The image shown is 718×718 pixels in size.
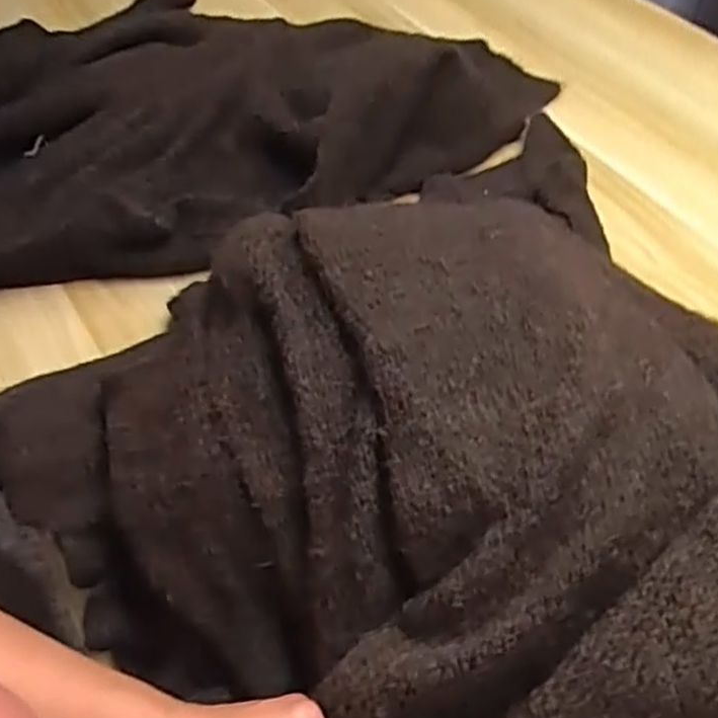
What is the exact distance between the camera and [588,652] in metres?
0.351

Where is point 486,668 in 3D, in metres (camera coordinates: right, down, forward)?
(0.066, 0.160, 0.370)

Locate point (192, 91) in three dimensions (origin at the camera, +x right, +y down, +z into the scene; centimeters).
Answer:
(-15.6, -25.2, 75.6)

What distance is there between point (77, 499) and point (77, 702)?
0.217m

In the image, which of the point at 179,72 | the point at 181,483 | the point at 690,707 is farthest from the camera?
the point at 179,72

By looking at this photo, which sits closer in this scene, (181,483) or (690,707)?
(690,707)

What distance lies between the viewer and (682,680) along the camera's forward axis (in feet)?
1.082

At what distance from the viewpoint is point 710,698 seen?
322mm

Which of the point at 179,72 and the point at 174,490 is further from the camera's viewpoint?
the point at 179,72

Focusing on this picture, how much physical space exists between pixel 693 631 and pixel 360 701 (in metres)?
0.174

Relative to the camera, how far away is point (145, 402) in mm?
531

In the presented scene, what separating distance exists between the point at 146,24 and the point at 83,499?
54.6 centimetres

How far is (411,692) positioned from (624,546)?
0.441ft

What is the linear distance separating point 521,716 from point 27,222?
29.90 inches

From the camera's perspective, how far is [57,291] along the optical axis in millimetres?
752

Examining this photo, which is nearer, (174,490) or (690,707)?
(690,707)

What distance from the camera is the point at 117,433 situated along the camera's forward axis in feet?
1.764

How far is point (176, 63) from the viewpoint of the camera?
0.774m

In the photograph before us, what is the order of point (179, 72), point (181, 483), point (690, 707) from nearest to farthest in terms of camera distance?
point (690, 707) < point (181, 483) < point (179, 72)

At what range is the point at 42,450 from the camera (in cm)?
58.2

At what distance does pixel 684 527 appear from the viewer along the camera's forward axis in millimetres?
352

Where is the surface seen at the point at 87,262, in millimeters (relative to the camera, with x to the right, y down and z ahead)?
(-305, -104, 890)

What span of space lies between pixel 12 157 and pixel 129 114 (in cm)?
14.8
